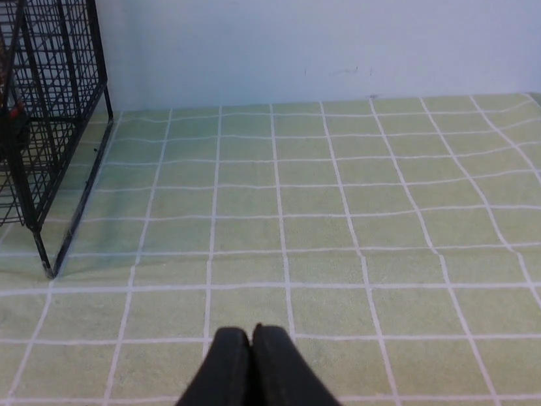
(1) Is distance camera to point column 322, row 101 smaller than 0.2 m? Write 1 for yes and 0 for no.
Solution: 0
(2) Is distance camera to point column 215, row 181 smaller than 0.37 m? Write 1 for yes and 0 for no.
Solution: 0
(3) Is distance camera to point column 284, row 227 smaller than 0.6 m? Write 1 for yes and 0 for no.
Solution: 1
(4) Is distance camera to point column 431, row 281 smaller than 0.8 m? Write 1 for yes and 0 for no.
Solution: 1
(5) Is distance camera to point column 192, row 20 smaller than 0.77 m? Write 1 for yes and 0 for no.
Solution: 1
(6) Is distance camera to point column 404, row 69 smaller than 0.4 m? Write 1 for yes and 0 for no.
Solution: 0
